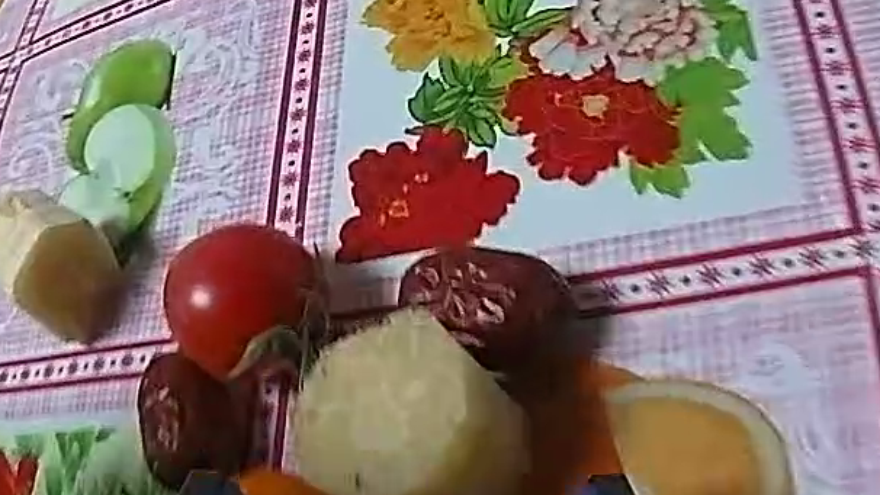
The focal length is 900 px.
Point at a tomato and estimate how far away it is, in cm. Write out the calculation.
Location: (237, 291)
Opposite edges: (240, 223), (247, 373)
Size in the image = sqrt((247 - 240)^2 + (373 - 223)^2) = 150 px
Real size ≈ 2.9 cm
Distance = focal length * real size / size in the image = 900 * 2.9 / 150 = 17.4 cm
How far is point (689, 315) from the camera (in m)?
0.152
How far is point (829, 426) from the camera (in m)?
0.132
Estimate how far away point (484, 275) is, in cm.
15.5
